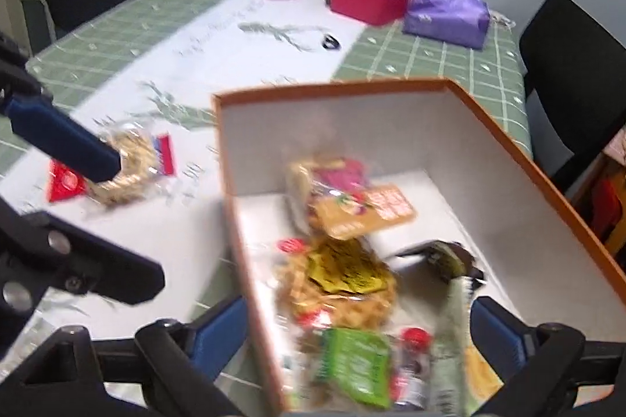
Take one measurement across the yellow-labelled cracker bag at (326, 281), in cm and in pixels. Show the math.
Physical span ≈ 8.7 cm
Edge pixels: (278, 278), (395, 287)
Span in pixels = √((395 − 278)² + (287 − 278)²) = 117 px
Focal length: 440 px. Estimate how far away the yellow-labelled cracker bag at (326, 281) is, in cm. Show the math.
Depth = focal length × physical span ÷ span in pixels = 440 × 8.7 ÷ 117 = 32.7 cm
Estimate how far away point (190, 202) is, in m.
0.384
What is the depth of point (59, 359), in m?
0.071
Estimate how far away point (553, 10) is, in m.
0.743
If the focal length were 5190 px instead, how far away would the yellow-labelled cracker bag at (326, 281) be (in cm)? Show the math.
Depth = focal length × physical span ÷ span in pixels = 5190 × 8.7 ÷ 117 = 385.9 cm
